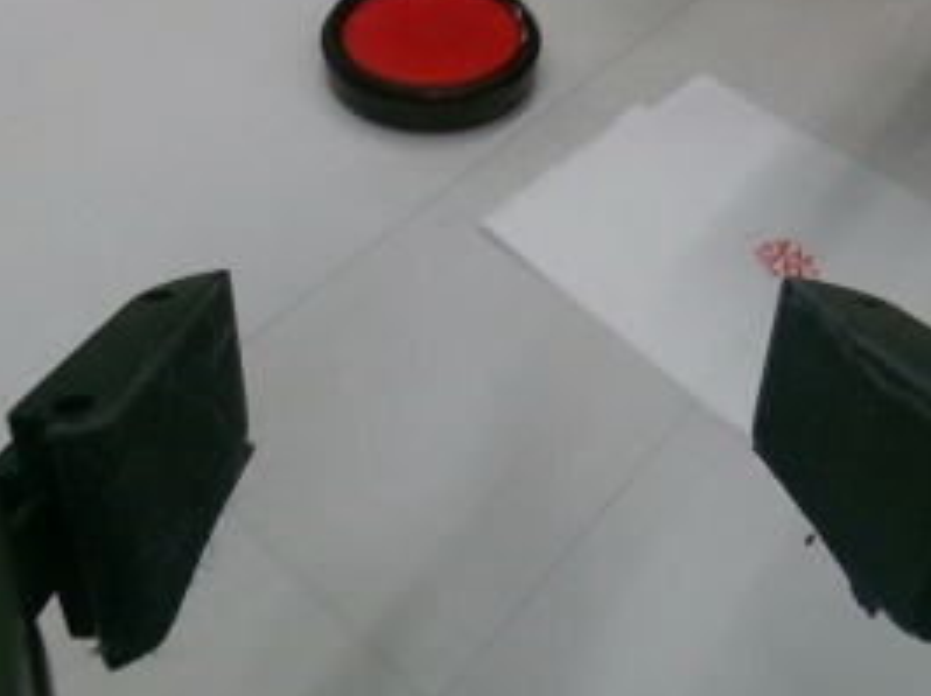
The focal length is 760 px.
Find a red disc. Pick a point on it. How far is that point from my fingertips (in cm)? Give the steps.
Where the fingertips would meet: at (485, 362), depth: about 10.8 cm
Red disc: at (432, 33), depth: about 23.7 cm
Forward = object depth - fingertip depth = 23.7 - 10.8 = 12.9 cm
Right of the fingertips: about -1.1 cm
Down from the fingertips: about -10.9 cm
Straight-line distance = sqrt(forward^2 + right^2 + down^2) = sqrt(12.9^2 + (-1.1)^2 + (-10.9)^2) = 16.9 cm
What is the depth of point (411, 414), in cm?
17.9
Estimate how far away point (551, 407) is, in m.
0.181
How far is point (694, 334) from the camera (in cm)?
19.3
